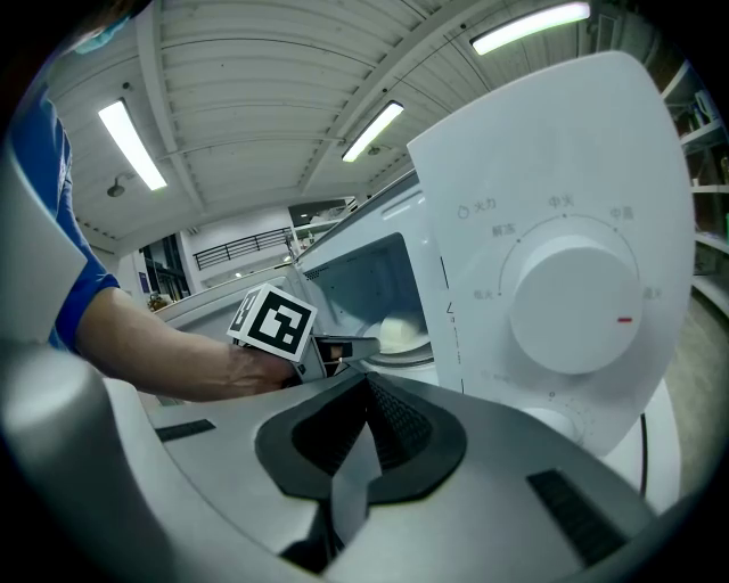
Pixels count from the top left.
How much distance separates the camera from the spot at (251, 152)? Tell me briefly.
The spot at (251, 152) is at a depth of 1.66 m.
Depth estimate for the spot at (466, 344), please. Tell me briefly.
Seen from the camera, the spot at (466, 344) lies at a depth of 0.08 m.
How much distance separates the camera from the spot at (223, 252)? Tell me briefly.
In camera coordinates, the spot at (223, 252) has a depth of 3.22 m.
Please compute the straight-line distance between the spot at (287, 298) and the spot at (227, 214). Tell me briefly.
The Euclidean distance from the spot at (287, 298) to the spot at (227, 214) measures 3.82 m.
